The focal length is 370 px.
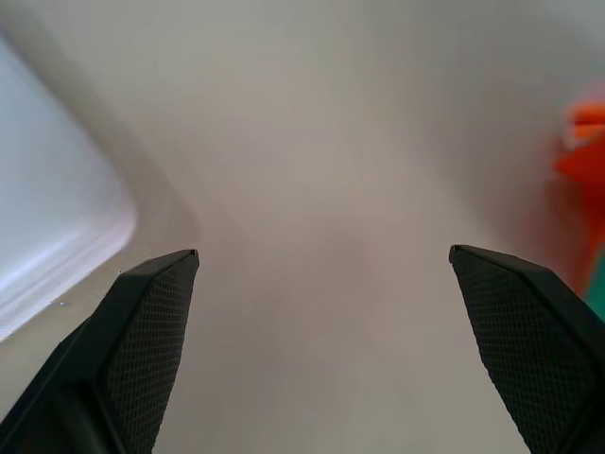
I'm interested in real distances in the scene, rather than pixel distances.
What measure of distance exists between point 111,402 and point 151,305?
0.059 feet

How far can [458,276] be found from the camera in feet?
0.324

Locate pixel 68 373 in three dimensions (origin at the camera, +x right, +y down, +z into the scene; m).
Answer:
(-0.034, 0.022, 0.055)

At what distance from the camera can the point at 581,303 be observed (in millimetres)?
66

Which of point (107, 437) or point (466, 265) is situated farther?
point (466, 265)

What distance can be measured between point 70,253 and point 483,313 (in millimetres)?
132

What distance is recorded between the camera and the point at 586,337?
58mm

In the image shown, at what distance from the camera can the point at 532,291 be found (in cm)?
6.8

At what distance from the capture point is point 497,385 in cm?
8.0

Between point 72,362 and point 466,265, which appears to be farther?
point 466,265

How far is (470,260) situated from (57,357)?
0.088 metres

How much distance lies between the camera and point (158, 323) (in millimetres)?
73

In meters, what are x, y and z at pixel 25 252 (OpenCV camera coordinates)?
(-0.094, 0.009, 0.128)

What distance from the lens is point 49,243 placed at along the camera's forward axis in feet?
0.429

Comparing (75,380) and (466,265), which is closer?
(75,380)

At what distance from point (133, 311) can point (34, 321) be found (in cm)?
8.7

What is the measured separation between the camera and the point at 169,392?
79 mm

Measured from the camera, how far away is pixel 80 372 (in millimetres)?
55

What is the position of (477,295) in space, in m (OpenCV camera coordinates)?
(0.043, 0.016, 0.088)
